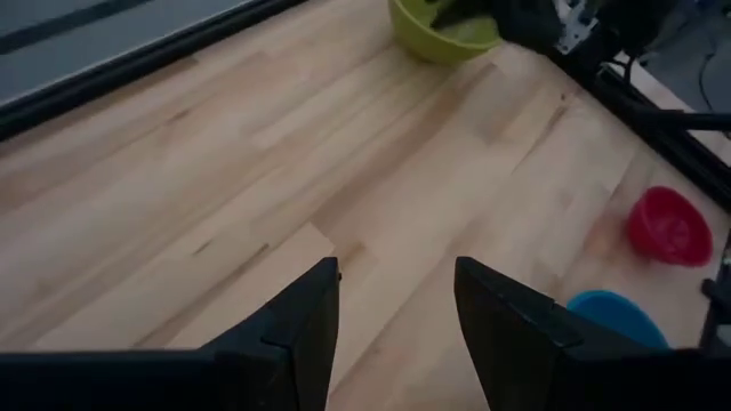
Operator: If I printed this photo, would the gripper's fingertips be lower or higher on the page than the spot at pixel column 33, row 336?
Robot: The gripper's fingertips are higher in the photo.
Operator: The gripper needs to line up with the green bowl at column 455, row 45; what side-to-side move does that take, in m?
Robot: About 0.100 meters right.
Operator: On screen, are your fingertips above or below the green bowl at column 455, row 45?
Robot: In the photo, the fingertips are below the green bowl at column 455, row 45.
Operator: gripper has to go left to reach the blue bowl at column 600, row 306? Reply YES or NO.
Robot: NO
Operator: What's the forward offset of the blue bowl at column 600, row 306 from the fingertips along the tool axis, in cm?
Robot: Around 24.4 centimeters to go.
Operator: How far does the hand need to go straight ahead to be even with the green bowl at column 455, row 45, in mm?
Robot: 420 millimeters in the pointing direction.
